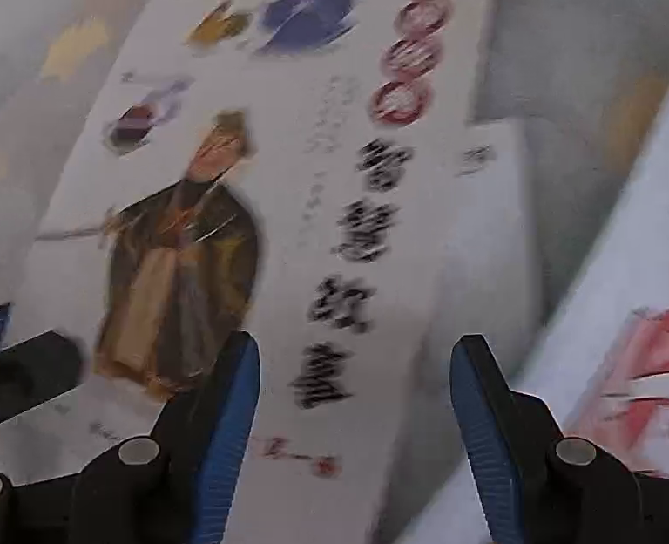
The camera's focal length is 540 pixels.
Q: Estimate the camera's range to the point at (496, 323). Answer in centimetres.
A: 13.2 cm
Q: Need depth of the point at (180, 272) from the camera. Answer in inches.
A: 6.7 in
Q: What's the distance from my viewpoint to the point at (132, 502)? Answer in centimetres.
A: 6.9 cm
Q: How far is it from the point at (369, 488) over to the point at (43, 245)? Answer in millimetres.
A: 160 mm
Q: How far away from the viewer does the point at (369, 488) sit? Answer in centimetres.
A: 13.2 cm
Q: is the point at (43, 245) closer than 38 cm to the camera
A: Yes
